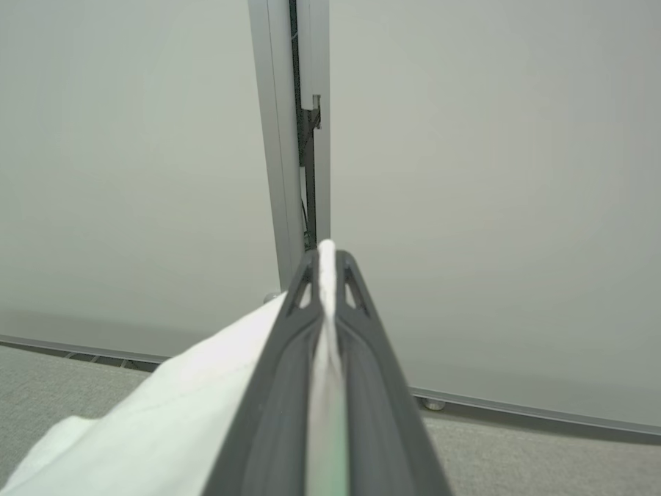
Query: Distance, the surface at (x=139, y=233) to the surface at (x=652, y=361)? No need to be exact.
Result: 68 centimetres
Query: For the log: distance between the surface at (x=393, y=195) and the surface at (x=593, y=367)? No need to be exact.
Result: 35 centimetres
Query: The surface at (x=139, y=233) closer than the surface at (x=565, y=264)?
Result: no
Query: So how far away from us is the surface at (x=593, y=367) in this picture? No need to be exact.
Result: 46 centimetres
Query: From where the camera is, is the surface at (x=518, y=372) the more distant one compared to the surface at (x=393, y=195)?
Result: yes
Query: The surface at (x=652, y=361) — depth? No need to be exact.
Result: 44 centimetres
Query: Is the surface at (x=604, y=295) nearer than 20 centimetres to the camera or not?
Result: no
